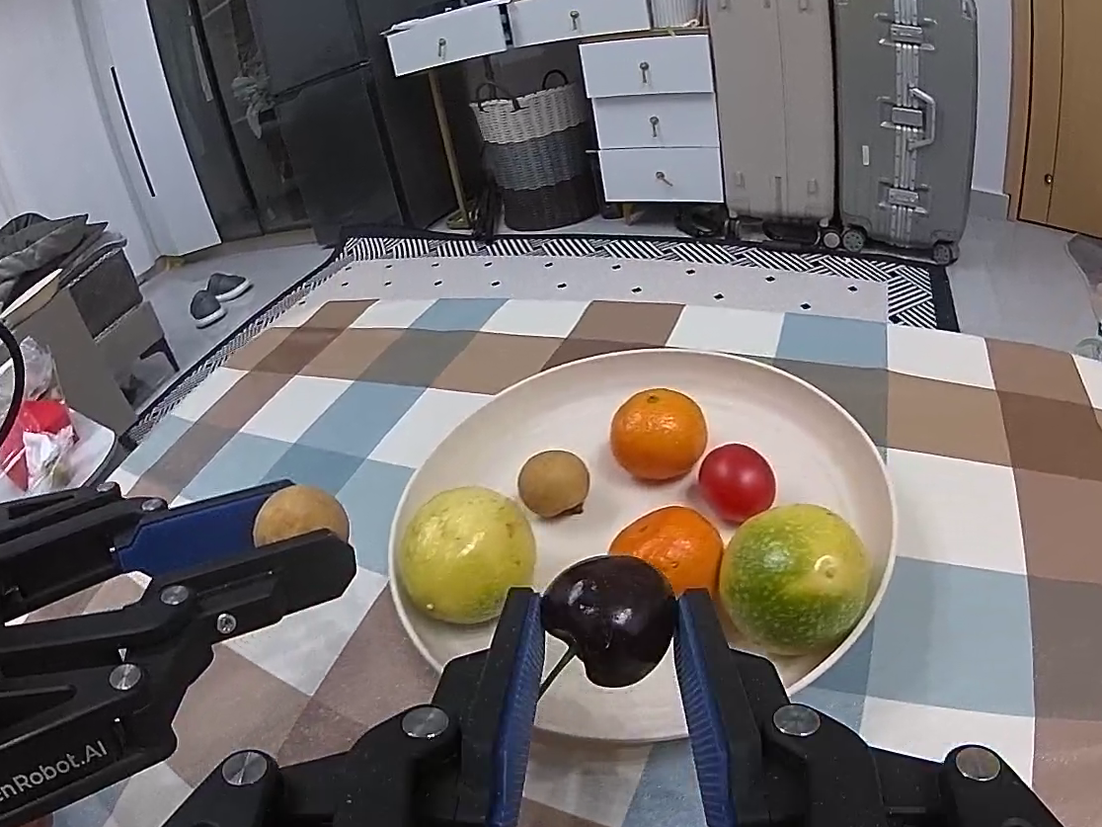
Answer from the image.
### If the red tomato at (734,474) slid sideways at a constant speed, which way, left or right, would get it out of the photo sooner?
Right.

### To swap the places of the red tomato at (734,474) and the small brown fruit at (553,483), which way in the image must the small brown fruit at (553,483) move, right or left?
Right.

